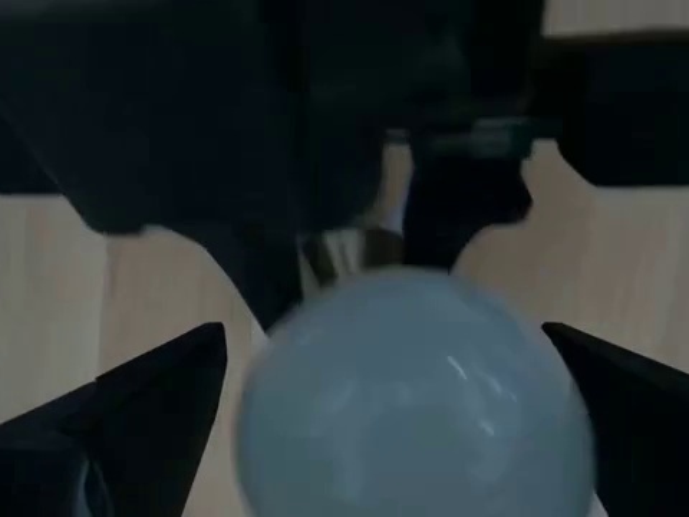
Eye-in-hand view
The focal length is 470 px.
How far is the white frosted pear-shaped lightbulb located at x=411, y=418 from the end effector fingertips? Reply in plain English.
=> The gap between the jaw tips and the white frosted pear-shaped lightbulb located at x=411, y=418 is about 3.2 cm.
